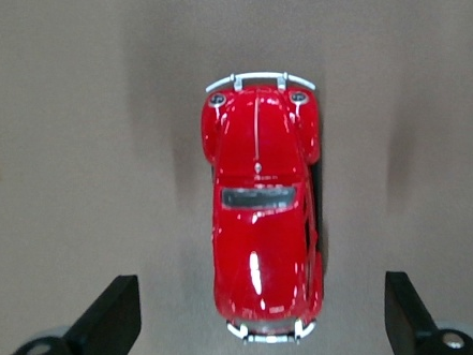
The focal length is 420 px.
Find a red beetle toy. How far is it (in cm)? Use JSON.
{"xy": [261, 217], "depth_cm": 15.1}
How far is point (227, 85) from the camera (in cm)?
17.5
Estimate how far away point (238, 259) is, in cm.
15.3
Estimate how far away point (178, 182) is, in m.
0.183
